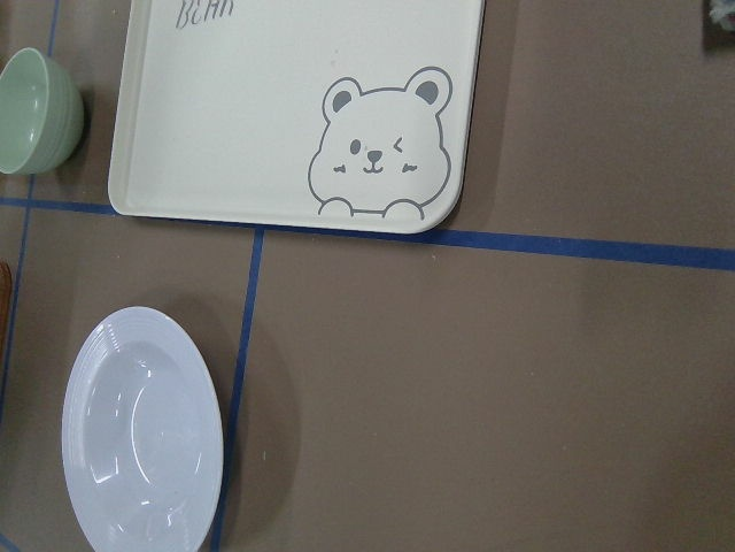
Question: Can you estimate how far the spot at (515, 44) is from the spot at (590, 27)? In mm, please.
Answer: 43 mm.

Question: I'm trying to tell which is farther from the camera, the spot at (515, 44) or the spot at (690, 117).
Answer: The spot at (515, 44).

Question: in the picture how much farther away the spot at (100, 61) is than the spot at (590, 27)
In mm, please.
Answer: 282 mm.

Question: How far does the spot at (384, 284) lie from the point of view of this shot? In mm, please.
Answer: 358 mm.

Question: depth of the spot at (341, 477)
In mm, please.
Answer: 365 mm.

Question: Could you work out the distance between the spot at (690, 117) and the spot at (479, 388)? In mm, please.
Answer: 182 mm.

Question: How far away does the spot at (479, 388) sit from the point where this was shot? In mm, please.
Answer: 316 mm.

